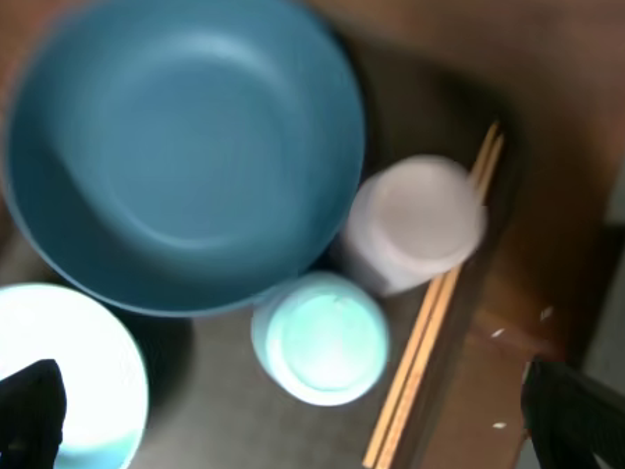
> Which is at a greater distance from the camera, the spot at pixel (433, 240) or the dark blue dish at (180, 149)? Answer 'missing' if you can't see it.
the dark blue dish at (180, 149)
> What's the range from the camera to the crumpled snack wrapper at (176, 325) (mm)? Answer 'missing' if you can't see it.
missing
> Which sits in front relative to the camera, the whitish cup at (418, 221) or the spot at pixel (288, 258)? Answer 'missing' if you can't see it.
the whitish cup at (418, 221)
> Any light blue cup in view? Return a boolean.
true
